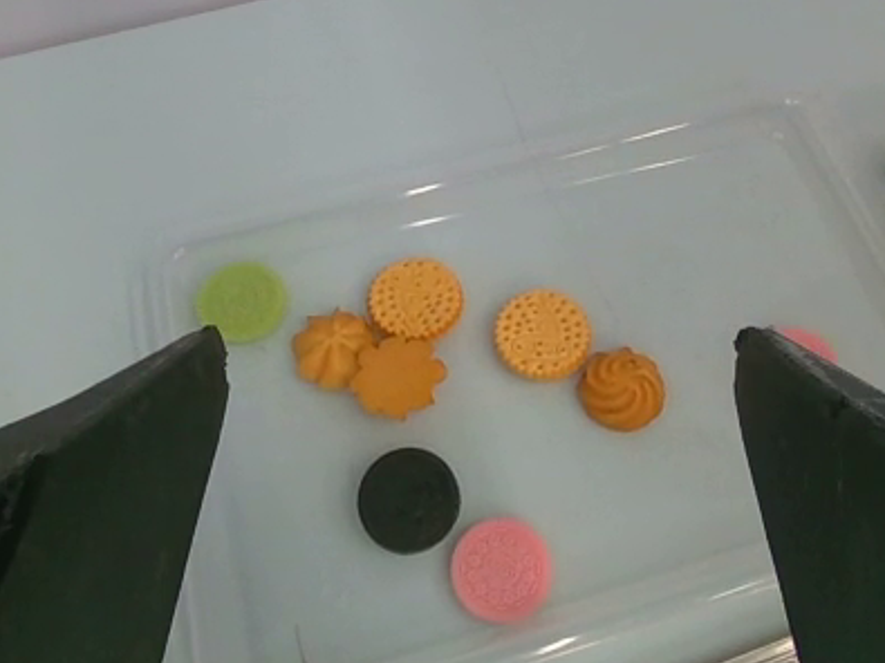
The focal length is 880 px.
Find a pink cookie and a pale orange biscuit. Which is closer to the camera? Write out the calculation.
Pink cookie: at (502, 570), depth ≈ 38.0 cm
Pale orange biscuit: at (541, 328), depth ≈ 43.5 cm
Depths: 38.0 < 43.5
Answer: pink cookie
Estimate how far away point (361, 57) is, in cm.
53.9
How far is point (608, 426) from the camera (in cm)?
41.7
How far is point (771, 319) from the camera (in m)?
0.452
